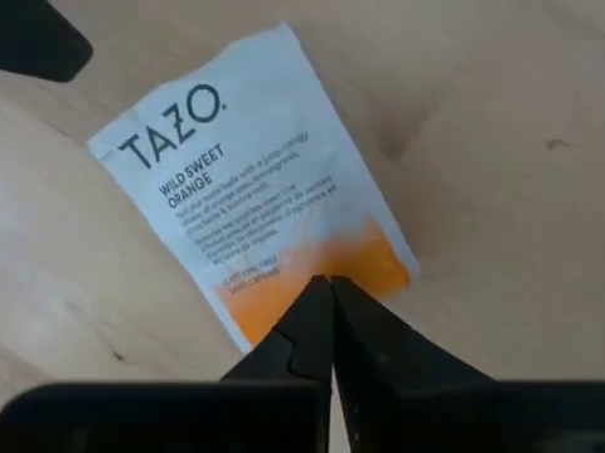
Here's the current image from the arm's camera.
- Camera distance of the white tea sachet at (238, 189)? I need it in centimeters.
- About 11cm.
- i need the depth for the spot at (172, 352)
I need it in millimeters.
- Its depth is about 141mm.
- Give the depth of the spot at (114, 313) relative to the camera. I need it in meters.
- Approximately 0.14m.
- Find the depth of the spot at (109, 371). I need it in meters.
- 0.15m.
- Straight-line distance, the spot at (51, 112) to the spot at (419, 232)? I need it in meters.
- Just about 0.12m.
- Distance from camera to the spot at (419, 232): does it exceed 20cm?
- No
